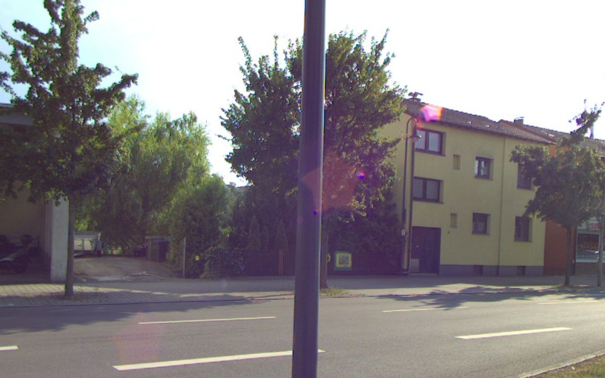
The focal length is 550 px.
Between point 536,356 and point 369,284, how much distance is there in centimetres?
1204

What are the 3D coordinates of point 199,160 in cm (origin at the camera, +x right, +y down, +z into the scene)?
(-497, -132, 2652)

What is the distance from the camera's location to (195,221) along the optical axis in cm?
2299

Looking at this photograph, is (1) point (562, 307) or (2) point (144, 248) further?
(2) point (144, 248)

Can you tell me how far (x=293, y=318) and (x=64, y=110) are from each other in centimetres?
813

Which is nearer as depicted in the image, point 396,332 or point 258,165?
point 396,332

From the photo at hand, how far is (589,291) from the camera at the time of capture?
2008 centimetres

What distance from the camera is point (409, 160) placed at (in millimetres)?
26020

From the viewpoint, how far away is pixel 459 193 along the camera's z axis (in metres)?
28.0

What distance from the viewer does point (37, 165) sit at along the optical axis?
43.8 ft

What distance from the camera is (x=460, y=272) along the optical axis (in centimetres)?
2661

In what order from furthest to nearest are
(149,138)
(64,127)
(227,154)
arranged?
1. (149,138)
2. (227,154)
3. (64,127)

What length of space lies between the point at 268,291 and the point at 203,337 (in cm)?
790

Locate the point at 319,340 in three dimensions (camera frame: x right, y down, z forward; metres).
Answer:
(0.25, 2.25, 8.40)

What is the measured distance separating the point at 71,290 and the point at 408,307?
8490 millimetres

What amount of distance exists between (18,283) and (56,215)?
103 inches

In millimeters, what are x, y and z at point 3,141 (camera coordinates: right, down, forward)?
(-7275, -1124, 13150)

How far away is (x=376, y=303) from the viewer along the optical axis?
46.0 feet

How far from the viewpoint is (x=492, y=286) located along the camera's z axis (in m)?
21.2

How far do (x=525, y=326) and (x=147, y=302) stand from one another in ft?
26.7

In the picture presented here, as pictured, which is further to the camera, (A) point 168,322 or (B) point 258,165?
(B) point 258,165

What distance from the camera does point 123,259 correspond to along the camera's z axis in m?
22.3

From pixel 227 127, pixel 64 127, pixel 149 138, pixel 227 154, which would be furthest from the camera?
pixel 149 138
